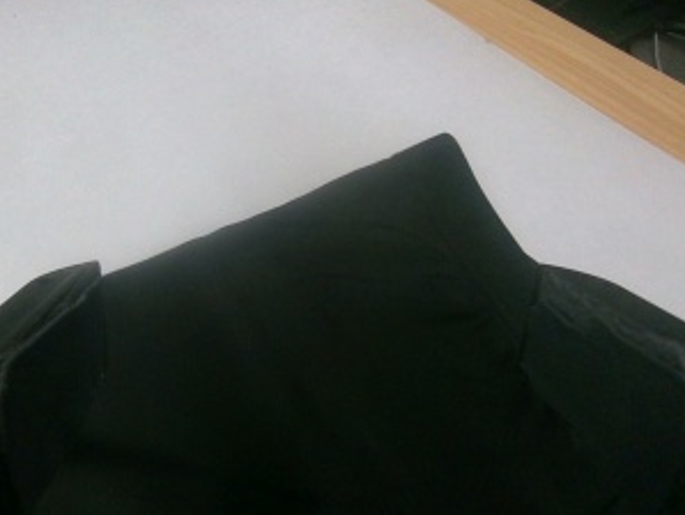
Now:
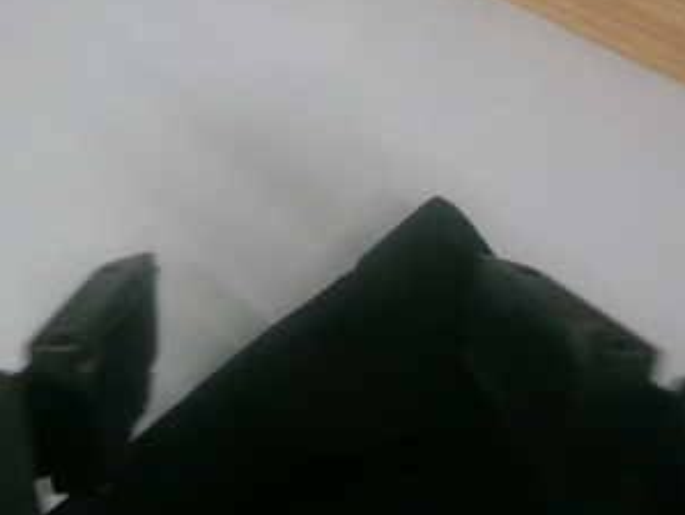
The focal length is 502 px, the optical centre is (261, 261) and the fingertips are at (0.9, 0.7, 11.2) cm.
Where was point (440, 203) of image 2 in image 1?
[449, 142]
